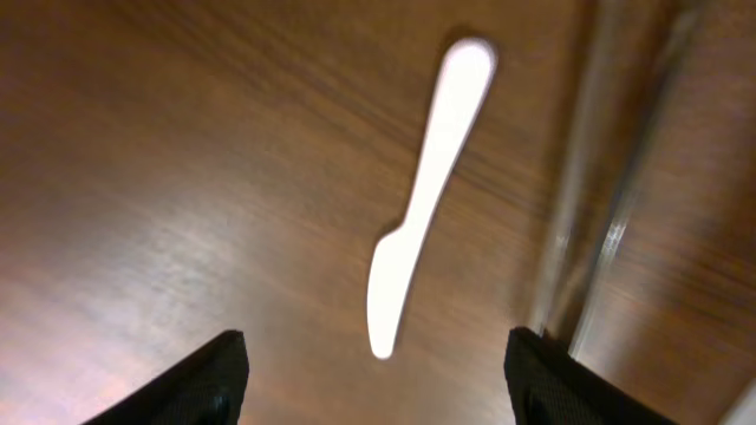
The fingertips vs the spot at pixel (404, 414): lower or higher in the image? higher
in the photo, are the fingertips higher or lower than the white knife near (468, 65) lower
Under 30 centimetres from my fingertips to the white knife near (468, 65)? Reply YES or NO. YES
